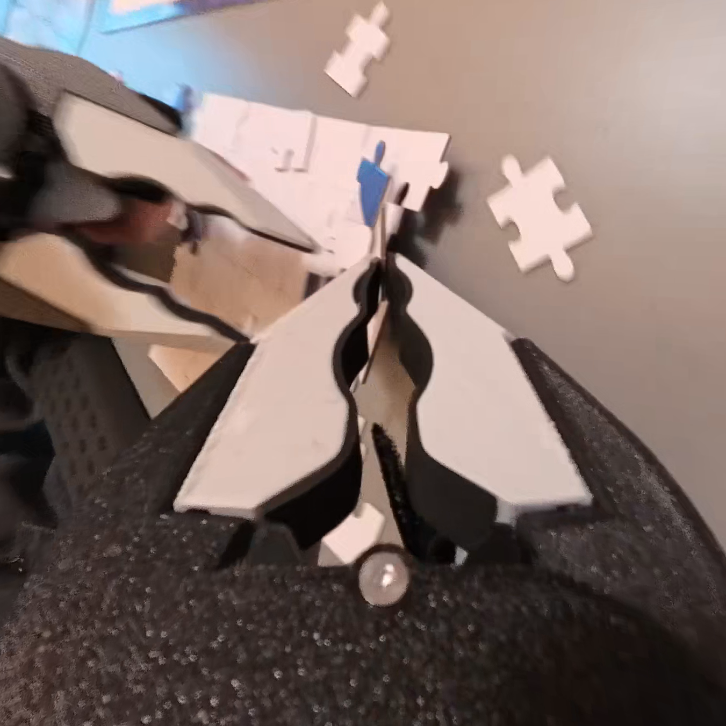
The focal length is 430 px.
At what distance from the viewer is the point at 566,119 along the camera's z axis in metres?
0.14

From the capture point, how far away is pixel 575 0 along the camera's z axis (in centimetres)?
13.5

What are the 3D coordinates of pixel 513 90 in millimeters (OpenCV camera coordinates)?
(59, -107, 152)

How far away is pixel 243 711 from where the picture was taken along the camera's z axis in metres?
0.05

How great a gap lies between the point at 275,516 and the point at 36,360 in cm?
43.7

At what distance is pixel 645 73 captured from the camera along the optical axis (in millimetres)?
124

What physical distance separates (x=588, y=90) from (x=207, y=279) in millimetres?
234

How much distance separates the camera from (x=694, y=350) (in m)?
0.12

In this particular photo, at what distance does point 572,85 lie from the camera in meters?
0.14

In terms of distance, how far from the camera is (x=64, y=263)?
169mm

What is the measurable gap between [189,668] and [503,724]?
0.03 m

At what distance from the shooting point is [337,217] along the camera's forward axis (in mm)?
210

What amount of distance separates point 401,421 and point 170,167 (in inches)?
5.40

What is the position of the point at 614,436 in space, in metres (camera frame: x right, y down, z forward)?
(0.043, 0.012, 0.073)

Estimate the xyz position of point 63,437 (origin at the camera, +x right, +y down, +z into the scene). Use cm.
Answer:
(-23.1, 5.3, 36.6)

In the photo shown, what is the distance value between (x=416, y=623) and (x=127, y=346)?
0.35 metres

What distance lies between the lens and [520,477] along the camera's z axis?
0.07m
